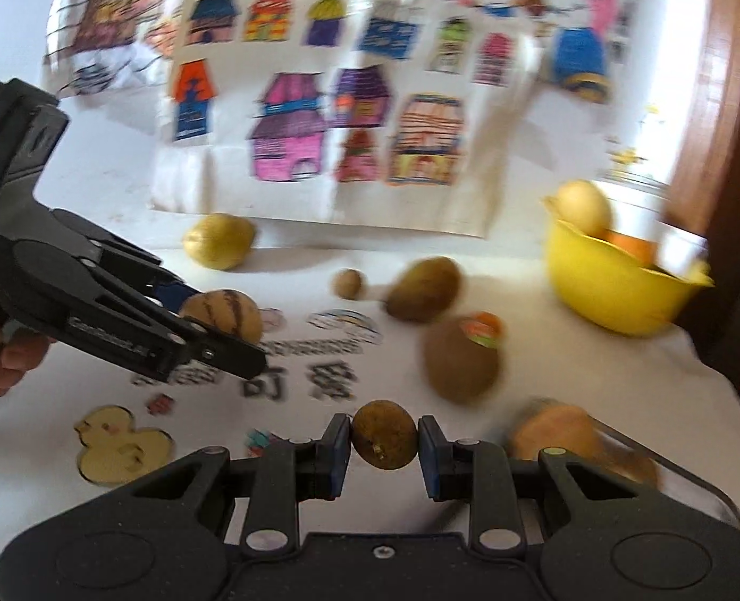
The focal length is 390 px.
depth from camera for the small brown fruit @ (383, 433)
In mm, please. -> 134mm
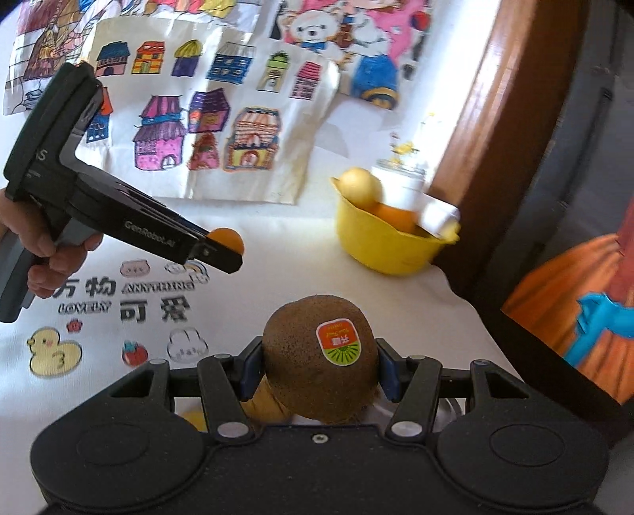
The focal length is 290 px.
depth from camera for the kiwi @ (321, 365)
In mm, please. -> 108mm
